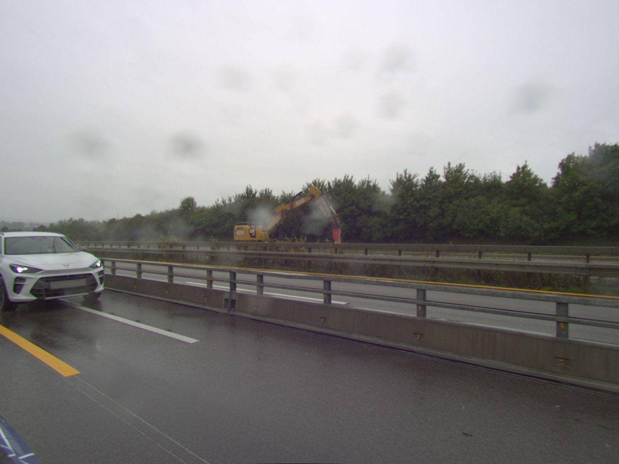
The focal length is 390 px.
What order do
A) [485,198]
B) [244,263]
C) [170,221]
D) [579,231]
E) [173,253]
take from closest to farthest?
[244,263]
[173,253]
[579,231]
[485,198]
[170,221]

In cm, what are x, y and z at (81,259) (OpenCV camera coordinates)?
(-518, 61, 865)

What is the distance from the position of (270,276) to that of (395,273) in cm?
441

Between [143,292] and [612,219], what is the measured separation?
32963mm

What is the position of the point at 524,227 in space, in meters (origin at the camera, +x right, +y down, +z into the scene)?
(17.54, -0.35, 31.86)

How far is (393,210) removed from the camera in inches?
1604

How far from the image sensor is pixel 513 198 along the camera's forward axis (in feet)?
112

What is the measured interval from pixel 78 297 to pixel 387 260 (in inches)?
365

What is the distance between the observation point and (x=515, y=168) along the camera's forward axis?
3439cm

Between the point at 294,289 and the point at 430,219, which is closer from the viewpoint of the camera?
the point at 294,289

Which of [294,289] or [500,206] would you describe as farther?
[500,206]

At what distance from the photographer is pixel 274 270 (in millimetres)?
16752

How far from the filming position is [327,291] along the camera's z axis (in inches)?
390

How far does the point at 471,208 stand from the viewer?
115 ft

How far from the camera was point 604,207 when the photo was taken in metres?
29.0

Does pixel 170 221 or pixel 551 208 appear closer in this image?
pixel 551 208

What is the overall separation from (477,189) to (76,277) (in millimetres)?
35136

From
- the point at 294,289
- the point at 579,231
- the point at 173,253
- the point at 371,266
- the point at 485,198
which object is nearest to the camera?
the point at 294,289

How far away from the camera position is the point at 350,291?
988 cm

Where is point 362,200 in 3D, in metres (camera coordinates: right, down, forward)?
(6.02, -3.51, 43.78)

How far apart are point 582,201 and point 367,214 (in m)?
20.1

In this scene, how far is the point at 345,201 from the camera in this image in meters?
43.4

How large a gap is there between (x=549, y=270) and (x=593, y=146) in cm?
2646
